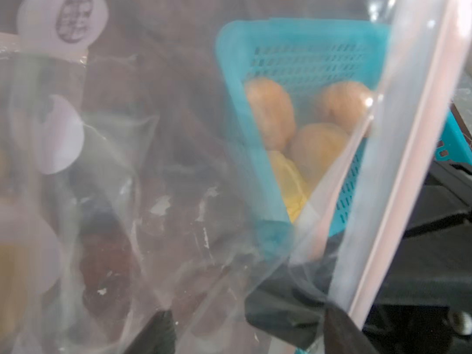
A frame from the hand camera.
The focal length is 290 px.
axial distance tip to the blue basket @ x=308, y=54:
26.2 centimetres
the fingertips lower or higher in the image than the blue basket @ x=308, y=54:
lower
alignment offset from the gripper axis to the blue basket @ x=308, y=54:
6.3 centimetres right; 4.0 centimetres up
